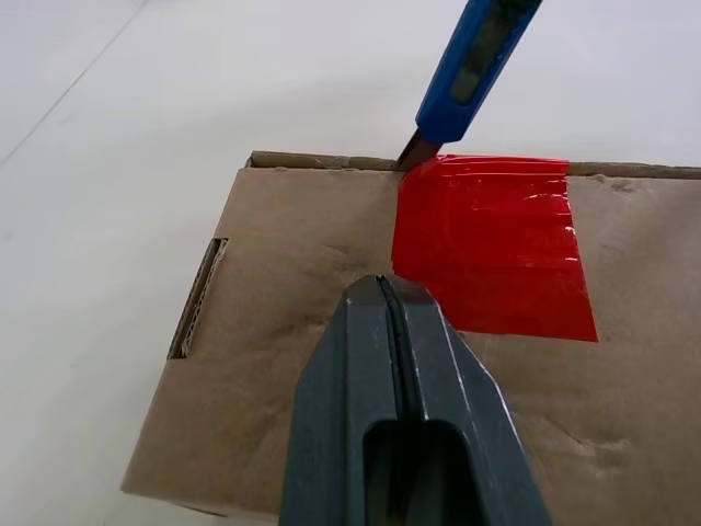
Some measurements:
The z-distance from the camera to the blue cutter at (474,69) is 10.0 centimetres.
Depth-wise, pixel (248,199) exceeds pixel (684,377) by 3.8 centimetres.
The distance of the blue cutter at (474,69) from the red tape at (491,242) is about 4.3 centimetres.
